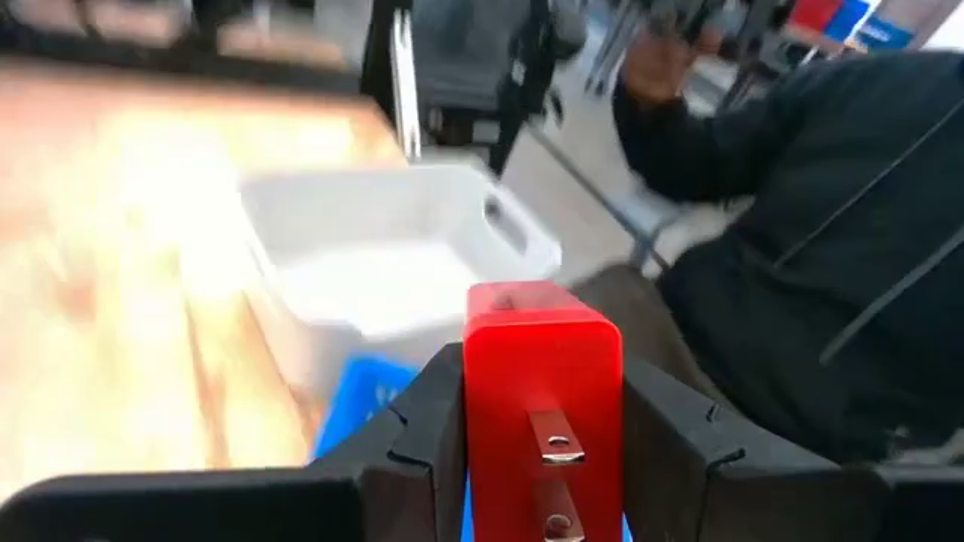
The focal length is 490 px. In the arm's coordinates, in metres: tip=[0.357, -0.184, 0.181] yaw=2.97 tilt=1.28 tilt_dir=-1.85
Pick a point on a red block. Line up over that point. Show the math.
Red block: at (543, 377)
Going straight down, the gripper lands at: (531, 361)
Offset right in the picture ≈ -0.006 m, ignoring height (the point only appears right of the landing spot because of the viewpoint)
Offset up in the picture ≈ -0.019 m
Picture right, in the arm's axes = (cos(yaw), sin(yaw)) = (cos(2.97), sin(2.97)) = (-0.985, 0.171)
Picture up, in the arm's axes = (-sin(yaw), cos(yaw)) = (-0.171, -0.985)
Move = offset right · picture right + offset up · picture up = -0.006 · (-0.985, 0.171) + (-0.019) · (-0.171, -0.985) = (0.009, 0.018) m
New position = tip + move = (0.357, -0.184) + (0.009, 0.018) = (0.366, -0.166) m
Distance to move = √(0.009² + 0.018²) = 0.02012 m
Already lined up (within 0.02 m)? 0.02012 ≥ 0.02, so no
